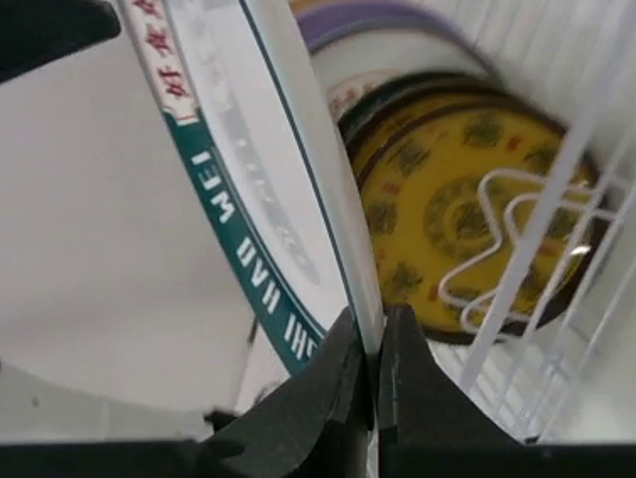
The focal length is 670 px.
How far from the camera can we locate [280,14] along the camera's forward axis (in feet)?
0.396

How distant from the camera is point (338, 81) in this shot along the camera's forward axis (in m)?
0.431

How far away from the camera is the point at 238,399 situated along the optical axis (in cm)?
99.4

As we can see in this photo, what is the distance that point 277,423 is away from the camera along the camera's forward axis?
8.4 centimetres

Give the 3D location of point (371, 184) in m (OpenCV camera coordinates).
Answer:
(0.030, -0.030, 0.370)

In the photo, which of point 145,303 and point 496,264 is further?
point 145,303

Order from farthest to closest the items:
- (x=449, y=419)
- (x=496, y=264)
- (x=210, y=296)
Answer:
(x=210, y=296) → (x=496, y=264) → (x=449, y=419)

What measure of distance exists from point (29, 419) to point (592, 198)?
16.29 inches

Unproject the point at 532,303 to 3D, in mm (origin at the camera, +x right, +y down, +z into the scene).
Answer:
(129, 39, 392)

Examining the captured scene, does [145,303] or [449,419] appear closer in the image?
[449,419]

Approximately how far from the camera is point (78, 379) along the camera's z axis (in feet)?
2.939

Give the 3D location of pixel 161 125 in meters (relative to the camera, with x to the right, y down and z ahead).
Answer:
(-0.181, -0.132, 0.805)

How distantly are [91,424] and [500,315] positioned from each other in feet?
1.182

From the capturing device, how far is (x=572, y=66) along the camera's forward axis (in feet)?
1.391

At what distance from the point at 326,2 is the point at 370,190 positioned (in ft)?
0.423

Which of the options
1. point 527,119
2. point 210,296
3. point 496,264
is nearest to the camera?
point 527,119

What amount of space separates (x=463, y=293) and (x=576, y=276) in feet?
0.228

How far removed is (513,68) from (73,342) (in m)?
0.647

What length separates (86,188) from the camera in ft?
2.641

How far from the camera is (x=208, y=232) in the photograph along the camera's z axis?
878 millimetres

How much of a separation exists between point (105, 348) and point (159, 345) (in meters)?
0.066

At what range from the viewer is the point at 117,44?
755mm
